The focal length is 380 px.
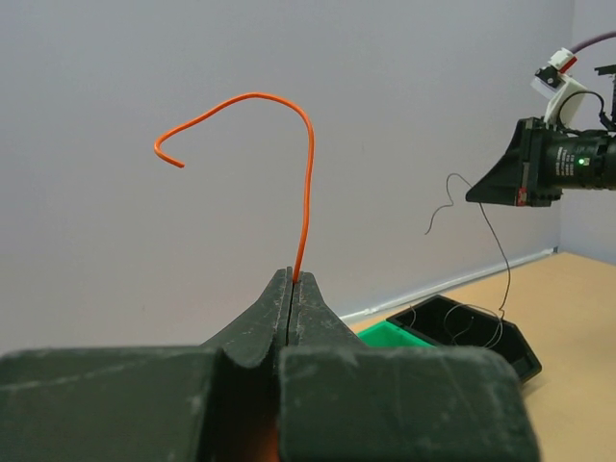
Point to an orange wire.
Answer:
(309, 163)

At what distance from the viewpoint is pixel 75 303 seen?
1.927 ft

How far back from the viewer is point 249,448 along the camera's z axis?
0.202 ft

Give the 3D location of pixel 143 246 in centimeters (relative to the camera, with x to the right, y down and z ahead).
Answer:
(-26.8, 1.7, 60.2)

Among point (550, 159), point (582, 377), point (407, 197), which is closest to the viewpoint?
point (550, 159)

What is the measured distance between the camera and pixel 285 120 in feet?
2.061

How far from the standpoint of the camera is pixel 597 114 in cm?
80.2

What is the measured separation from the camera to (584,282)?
76.2 cm

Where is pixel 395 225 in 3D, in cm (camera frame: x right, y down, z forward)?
(17.1, -2.2, 76.3)

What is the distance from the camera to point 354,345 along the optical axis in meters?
0.074

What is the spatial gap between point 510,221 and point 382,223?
1.144ft

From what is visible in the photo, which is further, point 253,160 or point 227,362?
point 253,160

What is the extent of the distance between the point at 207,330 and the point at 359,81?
0.518 meters

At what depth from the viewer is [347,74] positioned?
64.5 cm

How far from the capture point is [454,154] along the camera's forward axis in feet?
2.526

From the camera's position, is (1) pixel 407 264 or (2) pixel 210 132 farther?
(1) pixel 407 264

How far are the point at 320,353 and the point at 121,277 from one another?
25.48 inches

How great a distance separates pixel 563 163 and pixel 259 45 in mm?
450
